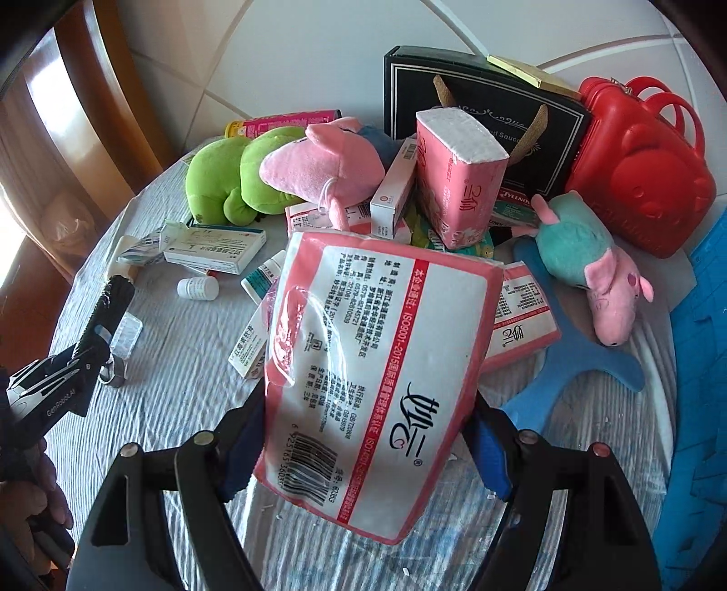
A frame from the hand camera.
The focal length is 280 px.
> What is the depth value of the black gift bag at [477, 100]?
Approx. 0.259 metres
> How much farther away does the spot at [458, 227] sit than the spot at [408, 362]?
Approx. 0.159 metres
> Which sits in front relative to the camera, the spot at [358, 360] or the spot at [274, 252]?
The spot at [358, 360]
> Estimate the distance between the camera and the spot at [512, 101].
Approx. 0.238 metres
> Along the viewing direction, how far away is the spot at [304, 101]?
Approx. 0.425 metres
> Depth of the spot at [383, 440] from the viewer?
Approx. 0.082 metres
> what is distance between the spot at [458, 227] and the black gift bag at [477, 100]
Approx. 0.195 metres
